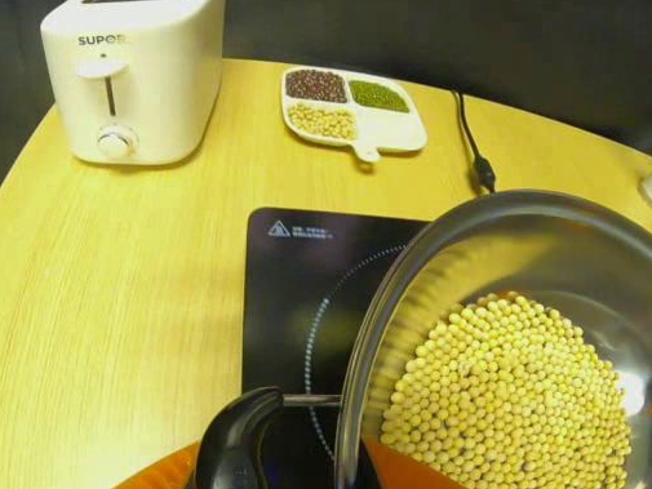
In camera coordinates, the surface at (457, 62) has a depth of 50.5 cm.
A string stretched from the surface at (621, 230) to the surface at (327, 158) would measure 27.6 cm.
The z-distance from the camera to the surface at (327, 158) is 39.7 cm.
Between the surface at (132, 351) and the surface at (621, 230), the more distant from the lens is the surface at (132, 351).
